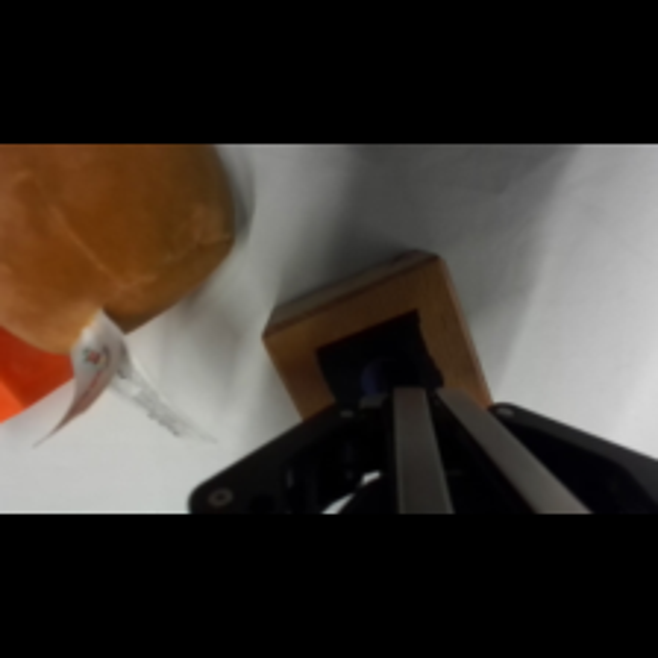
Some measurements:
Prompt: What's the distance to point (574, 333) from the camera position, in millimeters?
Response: Around 206 mm

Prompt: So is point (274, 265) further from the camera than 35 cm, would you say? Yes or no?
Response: No

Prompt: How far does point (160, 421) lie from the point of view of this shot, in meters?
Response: Around 0.137 m

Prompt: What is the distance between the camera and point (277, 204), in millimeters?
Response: Around 180 mm

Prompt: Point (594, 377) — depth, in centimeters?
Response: Around 21.4 cm

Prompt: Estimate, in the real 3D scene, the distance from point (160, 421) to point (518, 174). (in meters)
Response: Around 0.202 m

